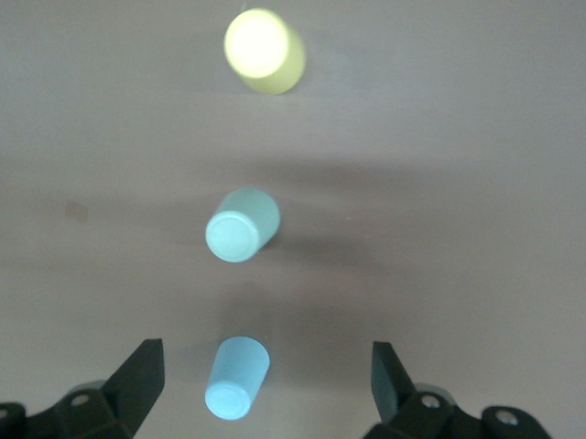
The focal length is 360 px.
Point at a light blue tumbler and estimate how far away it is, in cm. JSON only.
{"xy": [241, 363], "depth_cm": 45.1}
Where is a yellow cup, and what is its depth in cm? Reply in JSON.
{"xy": [263, 49], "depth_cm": 30.9}
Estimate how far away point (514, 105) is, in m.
0.379
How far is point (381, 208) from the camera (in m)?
0.424
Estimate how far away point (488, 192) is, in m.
0.407
